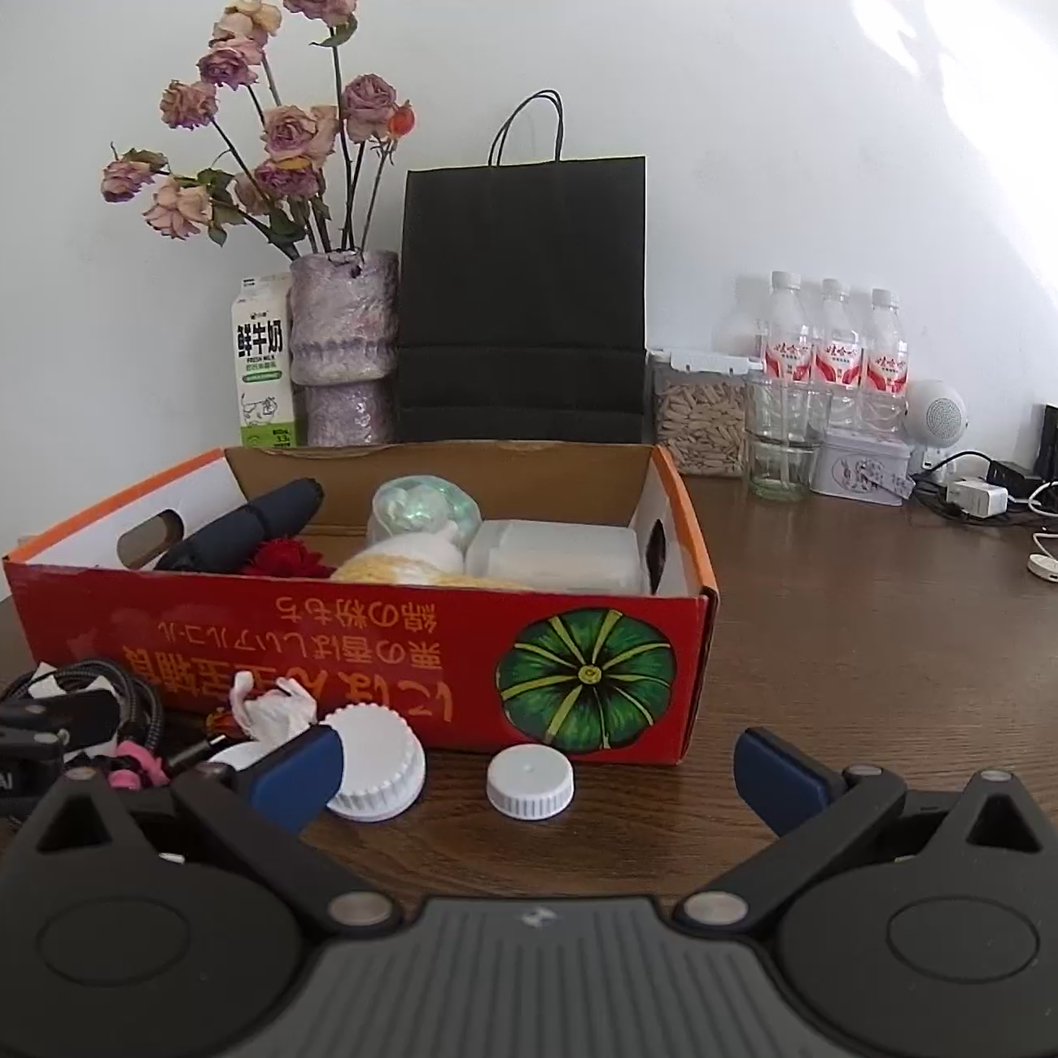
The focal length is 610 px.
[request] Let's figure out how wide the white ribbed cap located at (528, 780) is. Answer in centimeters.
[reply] 2.9 centimeters
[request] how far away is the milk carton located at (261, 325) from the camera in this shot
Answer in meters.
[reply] 0.611 meters
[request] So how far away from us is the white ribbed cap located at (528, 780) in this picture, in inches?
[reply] 7.8 inches
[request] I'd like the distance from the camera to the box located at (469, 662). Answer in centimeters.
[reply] 20.1 centimeters
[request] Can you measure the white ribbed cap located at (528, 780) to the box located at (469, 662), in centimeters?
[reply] 4.5 centimeters
